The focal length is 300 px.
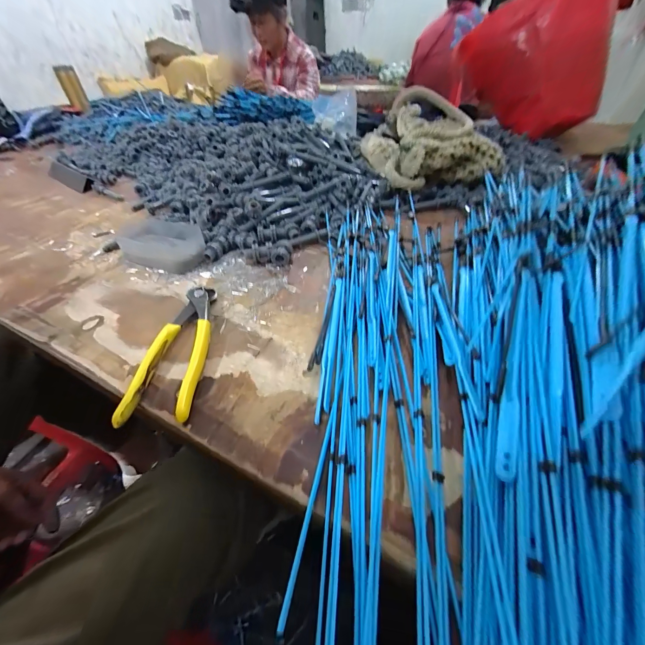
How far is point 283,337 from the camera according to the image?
0.29 m

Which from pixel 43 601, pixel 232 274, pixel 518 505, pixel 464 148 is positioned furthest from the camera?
pixel 464 148

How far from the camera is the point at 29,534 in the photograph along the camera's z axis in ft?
1.14

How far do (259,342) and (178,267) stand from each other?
18.4 centimetres

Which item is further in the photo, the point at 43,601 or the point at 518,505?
the point at 43,601

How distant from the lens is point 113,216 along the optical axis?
0.55 metres

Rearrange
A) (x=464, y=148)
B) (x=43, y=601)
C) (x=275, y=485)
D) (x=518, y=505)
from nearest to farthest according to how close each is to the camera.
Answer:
1. (x=518, y=505)
2. (x=275, y=485)
3. (x=43, y=601)
4. (x=464, y=148)

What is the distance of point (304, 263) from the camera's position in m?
0.39

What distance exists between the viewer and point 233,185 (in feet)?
1.58

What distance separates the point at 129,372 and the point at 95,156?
2.700 ft

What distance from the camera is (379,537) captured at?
0.17 m

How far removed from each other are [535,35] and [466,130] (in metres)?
0.34

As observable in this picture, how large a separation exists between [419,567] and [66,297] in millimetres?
453

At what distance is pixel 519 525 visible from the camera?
14.9 cm

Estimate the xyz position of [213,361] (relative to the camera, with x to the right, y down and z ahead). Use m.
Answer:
(-0.102, 0.037, 0.277)

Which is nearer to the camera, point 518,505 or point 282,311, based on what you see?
point 518,505

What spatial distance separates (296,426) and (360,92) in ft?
9.15

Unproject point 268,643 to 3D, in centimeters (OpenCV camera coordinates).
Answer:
(-12.1, 72.6, 67.3)

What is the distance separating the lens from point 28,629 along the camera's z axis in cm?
21.9

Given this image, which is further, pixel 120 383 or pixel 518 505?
pixel 120 383

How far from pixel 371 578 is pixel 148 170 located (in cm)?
85.9

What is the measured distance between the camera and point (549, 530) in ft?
0.49

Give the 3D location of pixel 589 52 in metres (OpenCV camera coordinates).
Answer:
(0.531, -0.538, 0.592)
